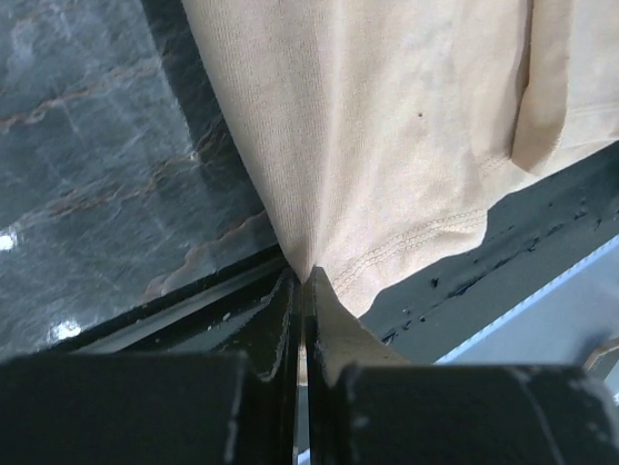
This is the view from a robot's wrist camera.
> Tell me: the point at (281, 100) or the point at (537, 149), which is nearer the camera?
the point at (281, 100)
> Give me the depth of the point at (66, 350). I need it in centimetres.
13.9 centimeters
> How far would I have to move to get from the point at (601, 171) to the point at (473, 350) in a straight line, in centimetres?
14.8 centimeters
